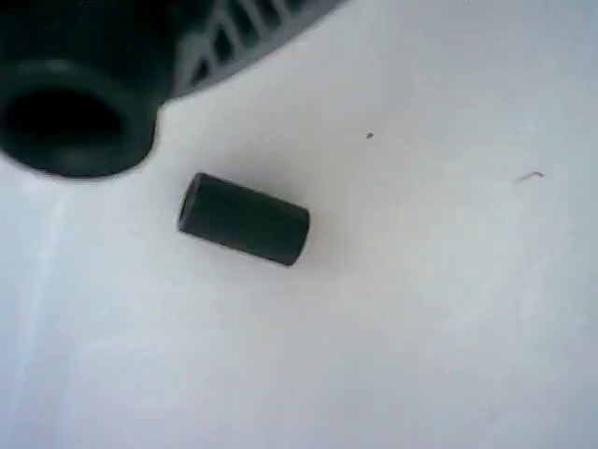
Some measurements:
How far away from the viewer does the point at x=562, y=286 sit? (Unit: cm) Approximately 26.3 centimeters.
Is the point at x=546, y=413 nearer than 10 centimeters to the camera or not? Reply YES or NO. NO.
Estimate how far from the lens the point at x=539, y=389 is. (Unit: cm) Approximately 24.6 centimeters.
Along the viewing direction, how far away is the point at x=560, y=427? (Unit: cm) Approximately 24.0 centimeters.
Quick one: depth of the point at x=573, y=390? (Unit: cm) Approximately 24.5 centimeters.
Can you measure the point at x=99, y=427 to the point at x=539, y=389? (Unit: cm) Approximately 25.8 centimeters.
Measure the point at x=560, y=427 to the point at x=573, y=390, straight line. (Unit: cm) Approximately 2.2 centimeters.
Let me check the distance from the point at x=562, y=286 to the point at x=594, y=328. (Unit: cm) Approximately 2.9 centimeters.
